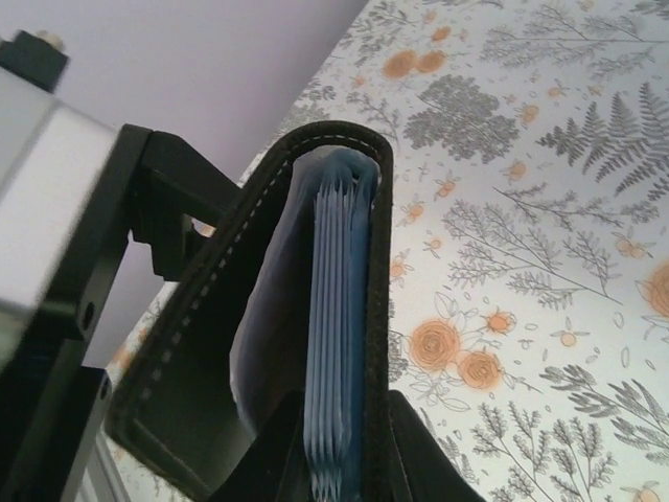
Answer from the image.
Not the pixel distance, the real one: how far is the spot at <90, 217> from the spot at <468, 154>?
(A) 35.3 cm
(B) 64.3 cm
(A) 35.3 cm

How far is the spot at <455, 217> away from the spot at <200, 86>?
(A) 76.6 cm
(B) 35.3 cm
(B) 35.3 cm

The spot at <455, 217> is how far from the camera?
(A) 86.3 cm
(B) 417.0 cm
(C) 39.3 cm
(D) 189.7 cm
(C) 39.3 cm

Less than 50 cm between the lens and the spot at <666, 234>?
(A) No
(B) Yes
(B) Yes

Find out if the spot at <582, 454> is farther than 10 cm from the camera
(A) Yes
(B) No
(A) Yes

